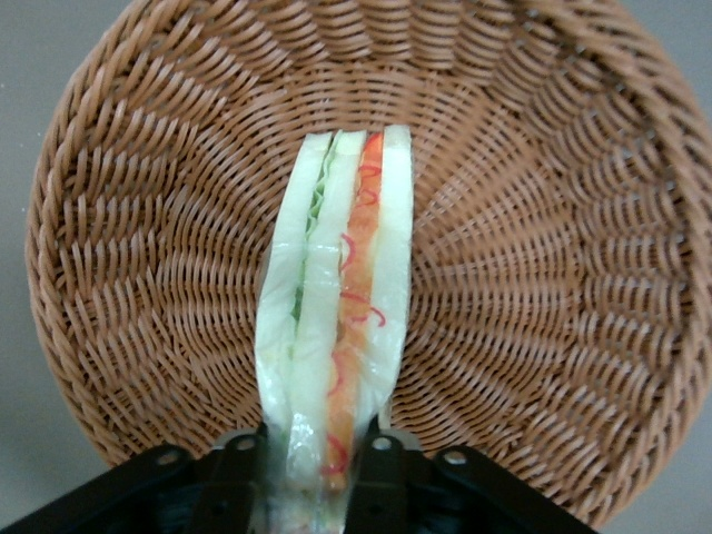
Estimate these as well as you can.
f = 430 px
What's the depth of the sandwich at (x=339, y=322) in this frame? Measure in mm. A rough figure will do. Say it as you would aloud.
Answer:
One hundred forty-one millimetres.
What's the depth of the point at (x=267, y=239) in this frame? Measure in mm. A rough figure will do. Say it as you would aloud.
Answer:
Two hundred nineteen millimetres.
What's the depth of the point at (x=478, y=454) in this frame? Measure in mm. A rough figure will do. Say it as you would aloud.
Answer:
One hundred ten millimetres.
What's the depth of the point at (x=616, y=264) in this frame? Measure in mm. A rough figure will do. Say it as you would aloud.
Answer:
One hundred ninety-two millimetres.
